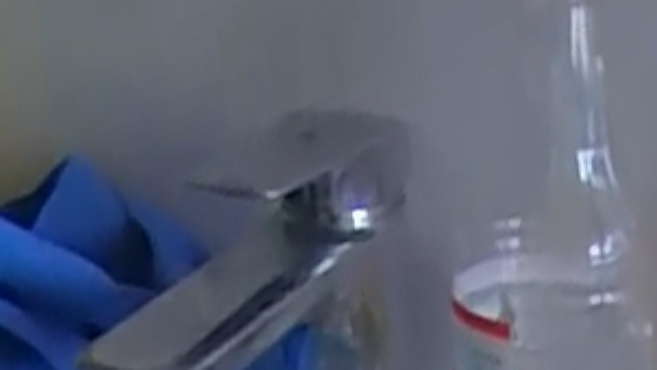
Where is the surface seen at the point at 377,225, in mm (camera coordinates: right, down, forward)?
(16, 14, 456)

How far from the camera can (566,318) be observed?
1.543ft

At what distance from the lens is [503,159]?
0.458 m

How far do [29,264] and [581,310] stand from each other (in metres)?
0.188

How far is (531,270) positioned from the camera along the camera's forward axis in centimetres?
46.1

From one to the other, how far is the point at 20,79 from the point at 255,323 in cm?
29.2

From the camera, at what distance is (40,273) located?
1.471ft

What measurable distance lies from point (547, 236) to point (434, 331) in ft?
0.179

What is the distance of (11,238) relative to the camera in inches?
17.17

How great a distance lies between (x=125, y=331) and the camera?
376mm

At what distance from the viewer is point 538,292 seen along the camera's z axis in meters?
0.465

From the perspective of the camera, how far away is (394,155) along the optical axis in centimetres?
45.8

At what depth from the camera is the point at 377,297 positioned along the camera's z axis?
0.456 meters

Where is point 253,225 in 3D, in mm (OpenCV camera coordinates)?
(-25, 14, 455)

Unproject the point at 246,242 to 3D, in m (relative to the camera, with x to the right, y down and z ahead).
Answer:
(-0.026, 0.018, 0.434)
